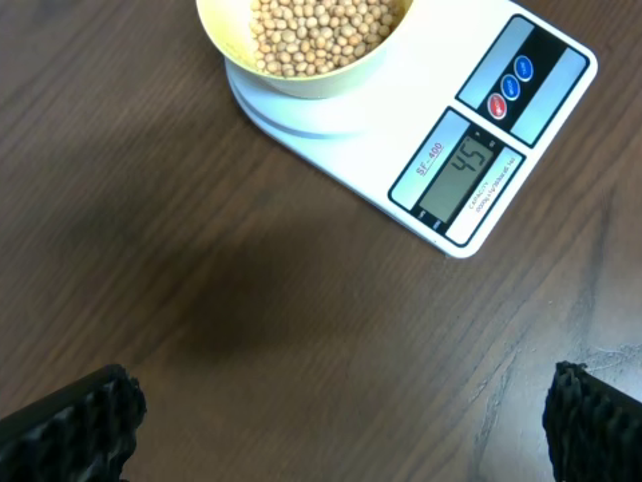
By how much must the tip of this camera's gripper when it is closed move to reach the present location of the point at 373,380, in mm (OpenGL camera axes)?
(27, -49, -161)

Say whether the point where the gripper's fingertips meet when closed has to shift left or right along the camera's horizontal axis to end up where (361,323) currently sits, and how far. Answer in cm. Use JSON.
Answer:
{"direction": "right", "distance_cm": 2.0}

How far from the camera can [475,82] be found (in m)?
0.256

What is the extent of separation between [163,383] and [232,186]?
0.135 metres

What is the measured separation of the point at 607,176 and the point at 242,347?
0.247 m

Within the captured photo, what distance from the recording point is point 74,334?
0.989 feet

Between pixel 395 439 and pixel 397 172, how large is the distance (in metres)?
0.156

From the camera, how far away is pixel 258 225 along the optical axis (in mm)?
288

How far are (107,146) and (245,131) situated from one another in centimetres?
10.5

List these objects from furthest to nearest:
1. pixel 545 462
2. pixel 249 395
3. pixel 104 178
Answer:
pixel 104 178 > pixel 249 395 > pixel 545 462

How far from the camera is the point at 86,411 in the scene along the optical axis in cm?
8.2

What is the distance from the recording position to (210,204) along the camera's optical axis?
29.8 cm

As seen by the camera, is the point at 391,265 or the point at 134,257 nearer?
the point at 391,265

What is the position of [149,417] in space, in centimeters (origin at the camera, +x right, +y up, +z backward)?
(-10.8, -11.1, -28.0)

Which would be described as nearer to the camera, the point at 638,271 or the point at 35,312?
the point at 638,271

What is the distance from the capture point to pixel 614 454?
74mm

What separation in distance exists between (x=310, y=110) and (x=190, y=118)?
4.05 inches

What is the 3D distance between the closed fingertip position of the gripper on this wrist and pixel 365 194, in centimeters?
17.5

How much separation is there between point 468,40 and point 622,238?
149mm

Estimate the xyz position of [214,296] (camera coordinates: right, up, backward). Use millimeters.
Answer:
(-68, -36, -286)

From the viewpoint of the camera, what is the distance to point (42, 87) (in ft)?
1.132

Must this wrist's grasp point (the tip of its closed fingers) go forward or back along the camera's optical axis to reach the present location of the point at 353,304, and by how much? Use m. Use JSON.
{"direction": "forward", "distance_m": 0.171}

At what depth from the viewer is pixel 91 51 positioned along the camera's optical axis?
34.2 centimetres

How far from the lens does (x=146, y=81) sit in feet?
1.074

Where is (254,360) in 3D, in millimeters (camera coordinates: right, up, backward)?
(-41, -74, -273)

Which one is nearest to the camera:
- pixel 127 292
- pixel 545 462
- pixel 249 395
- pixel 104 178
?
pixel 545 462

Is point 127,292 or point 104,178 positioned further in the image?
point 104,178
